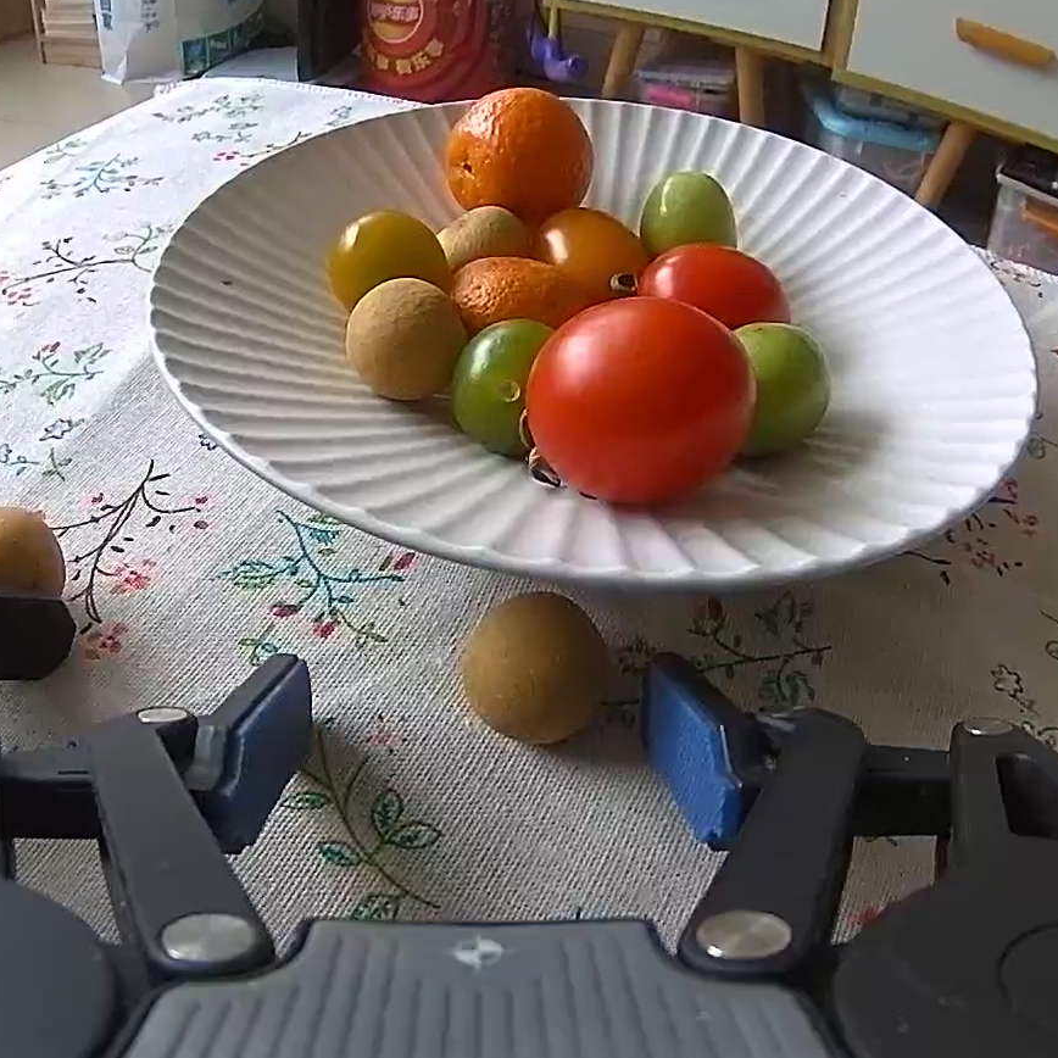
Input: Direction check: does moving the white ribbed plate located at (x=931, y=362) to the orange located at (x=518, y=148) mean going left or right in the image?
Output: left
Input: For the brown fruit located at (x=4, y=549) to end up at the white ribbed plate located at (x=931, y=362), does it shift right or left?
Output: right
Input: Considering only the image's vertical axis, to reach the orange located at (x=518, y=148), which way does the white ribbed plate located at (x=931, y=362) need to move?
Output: up
